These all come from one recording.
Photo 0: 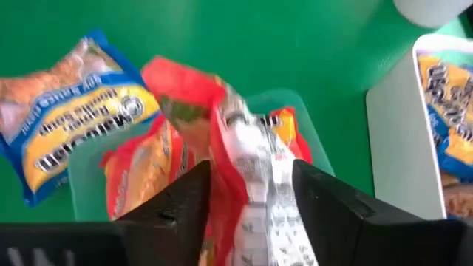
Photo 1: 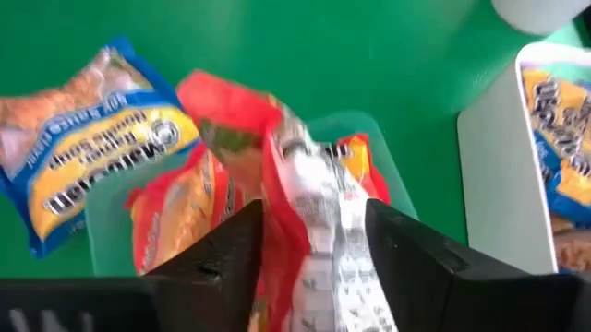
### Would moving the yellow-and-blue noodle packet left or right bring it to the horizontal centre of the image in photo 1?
left

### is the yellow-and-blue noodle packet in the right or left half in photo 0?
right

